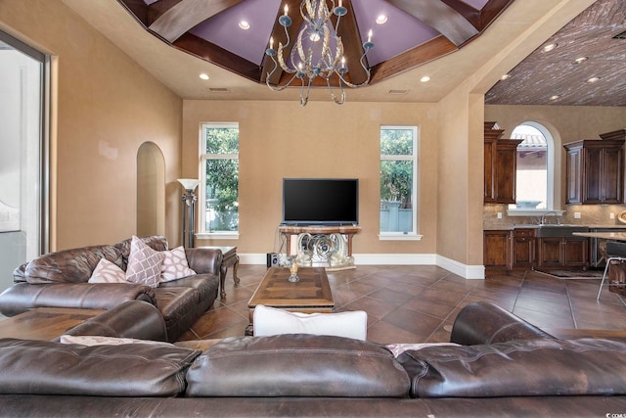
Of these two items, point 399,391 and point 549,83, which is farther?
point 549,83

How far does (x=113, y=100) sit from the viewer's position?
133 inches

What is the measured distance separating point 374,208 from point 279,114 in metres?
2.63

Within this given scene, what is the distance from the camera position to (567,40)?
329 cm

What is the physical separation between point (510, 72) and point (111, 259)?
5.82 meters

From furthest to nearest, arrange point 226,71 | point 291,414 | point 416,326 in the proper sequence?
point 226,71, point 416,326, point 291,414

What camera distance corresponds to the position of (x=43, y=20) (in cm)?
250

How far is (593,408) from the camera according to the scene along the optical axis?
576 mm

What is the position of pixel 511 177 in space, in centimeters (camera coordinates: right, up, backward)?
(361, 57, -484)

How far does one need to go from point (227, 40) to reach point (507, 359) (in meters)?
4.43

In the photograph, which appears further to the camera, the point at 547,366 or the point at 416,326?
the point at 416,326

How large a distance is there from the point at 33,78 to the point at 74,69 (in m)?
0.38

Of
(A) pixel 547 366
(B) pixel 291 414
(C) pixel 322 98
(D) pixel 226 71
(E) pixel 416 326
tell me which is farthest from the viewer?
(C) pixel 322 98

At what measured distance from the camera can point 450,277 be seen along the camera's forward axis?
435 centimetres

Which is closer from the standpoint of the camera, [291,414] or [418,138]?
[291,414]

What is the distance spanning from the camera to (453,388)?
633 mm

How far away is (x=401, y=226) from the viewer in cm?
538

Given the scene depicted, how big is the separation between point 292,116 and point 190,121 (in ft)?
6.59

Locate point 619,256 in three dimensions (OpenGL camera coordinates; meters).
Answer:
(3.83, -0.60, -3.31)

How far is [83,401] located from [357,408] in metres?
0.60

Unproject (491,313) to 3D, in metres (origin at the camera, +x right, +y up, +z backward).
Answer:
(0.87, -0.51, -1.30)

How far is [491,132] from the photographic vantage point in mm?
4730

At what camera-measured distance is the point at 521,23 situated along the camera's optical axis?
2.92 meters
